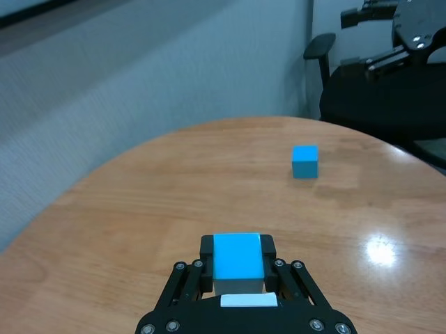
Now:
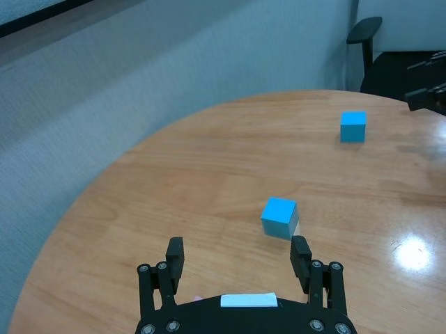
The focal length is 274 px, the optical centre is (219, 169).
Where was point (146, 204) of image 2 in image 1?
[81, 260]
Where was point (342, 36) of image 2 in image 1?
[299, 51]
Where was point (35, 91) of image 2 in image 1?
out of view
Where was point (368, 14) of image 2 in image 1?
[322, 30]
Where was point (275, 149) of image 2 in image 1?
[226, 187]
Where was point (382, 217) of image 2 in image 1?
[337, 271]
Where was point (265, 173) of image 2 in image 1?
[214, 217]
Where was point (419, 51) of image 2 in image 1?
hidden
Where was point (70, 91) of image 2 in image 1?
out of view
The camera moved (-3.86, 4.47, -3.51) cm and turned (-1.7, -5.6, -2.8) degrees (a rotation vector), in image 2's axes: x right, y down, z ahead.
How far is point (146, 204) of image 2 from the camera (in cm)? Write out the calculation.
Same point in image 1: (81, 260)
Lens distortion: small
Without the rotation = (81, 260) rotated by (1.7, 5.6, 2.8) degrees = (110, 242)
Parallax in y = 242 - 204 = 38 px
Pixels from centre = 242 - 169 = 73 px
Depth = (focal length · move down - pixels from centre · move ahead) / parallax = (274 · 4.47 - 73 · (-3.51)) / 38 = (1224.78 - (-256.23)) / 38 = 1481.01 / 38 = 39.0 cm
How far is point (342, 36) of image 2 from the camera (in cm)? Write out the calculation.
Same point in image 1: (299, 51)
Lens distortion: small
Without the rotation = (299, 51) rotated by (1.7, 5.6, 2.8) degrees = (337, 42)
Parallax in y = 42 - 36 = 6 px, too small to triangulate
Estimated depth ≈ 116.9 cm
